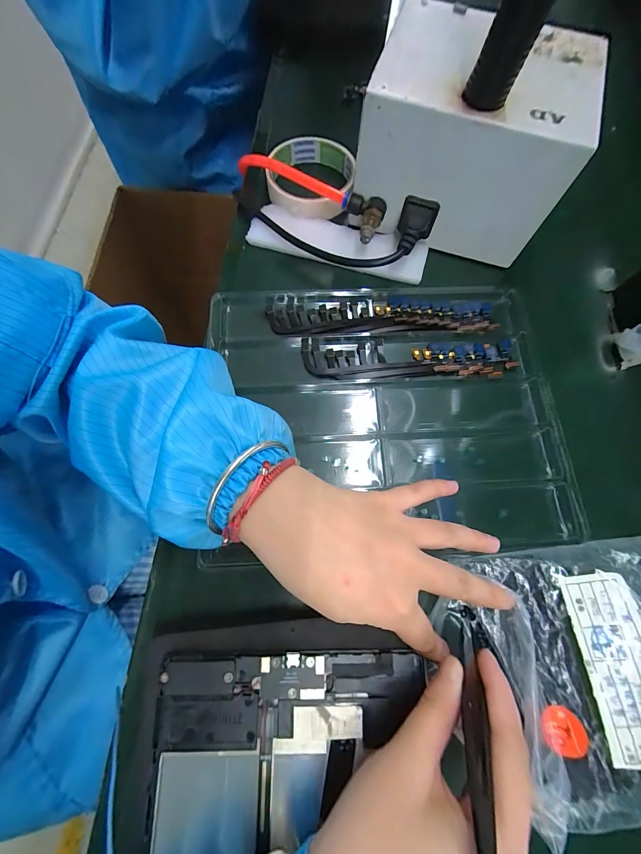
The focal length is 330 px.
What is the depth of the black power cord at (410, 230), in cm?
28.8
